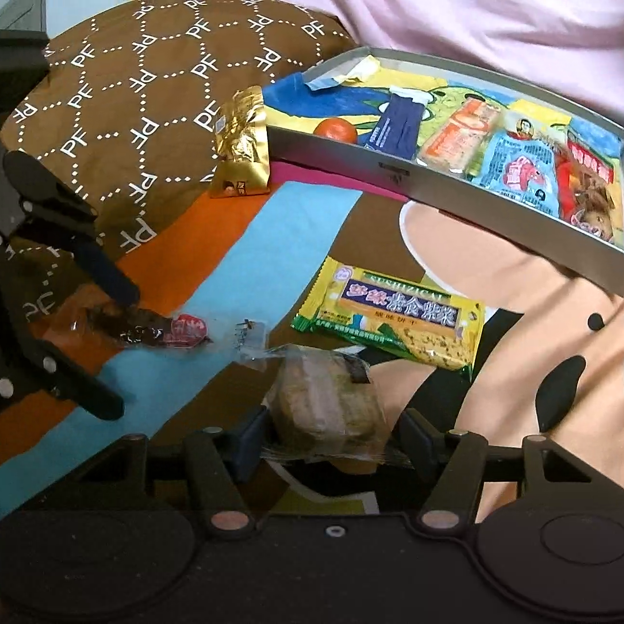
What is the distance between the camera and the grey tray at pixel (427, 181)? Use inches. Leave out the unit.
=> 8.5
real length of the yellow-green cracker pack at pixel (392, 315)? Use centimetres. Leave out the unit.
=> 10.9
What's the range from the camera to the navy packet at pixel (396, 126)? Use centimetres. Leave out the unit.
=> 27.5
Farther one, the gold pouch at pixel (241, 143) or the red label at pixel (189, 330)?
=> gold pouch
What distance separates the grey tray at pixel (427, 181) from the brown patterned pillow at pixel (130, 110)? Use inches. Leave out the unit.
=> 12.2
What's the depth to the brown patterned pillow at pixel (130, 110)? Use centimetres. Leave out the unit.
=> 27.6
